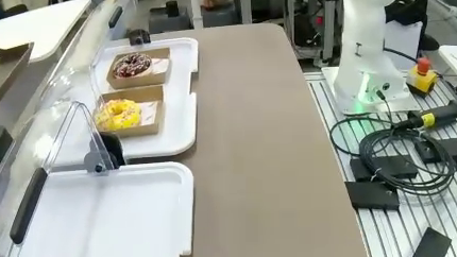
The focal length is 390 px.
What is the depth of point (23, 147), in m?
0.469
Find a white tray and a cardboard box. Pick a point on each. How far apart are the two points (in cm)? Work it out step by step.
White tray: pixel (107, 232), depth ≈ 57.1 cm
Cardboard box: pixel (155, 74), depth ≈ 83.8 cm
Offset in the image plane ≈ 31.8 cm
Depth offset = 83.8 - 57.1 = 26.7 cm
Straight-line distance = √(offset in the image plane² + depth offset²) = √(31.8² + 26.7²) = 41.5 cm
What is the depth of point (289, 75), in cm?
82.4
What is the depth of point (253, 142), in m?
0.679
